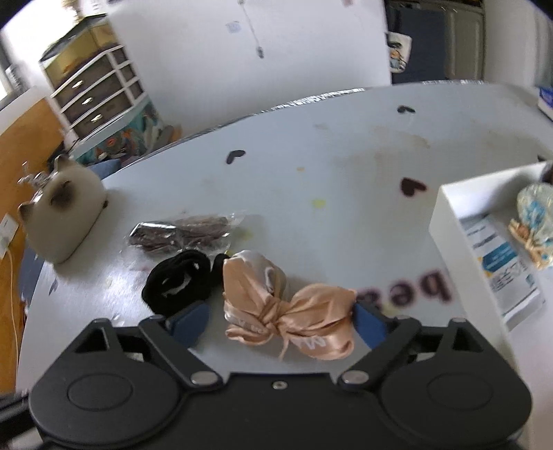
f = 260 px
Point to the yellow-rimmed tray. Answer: The camera can't see the yellow-rimmed tray from here.
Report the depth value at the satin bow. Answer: 0.131 m
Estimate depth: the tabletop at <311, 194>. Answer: 0.254 m
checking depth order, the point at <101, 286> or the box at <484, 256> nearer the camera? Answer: The box at <484, 256>
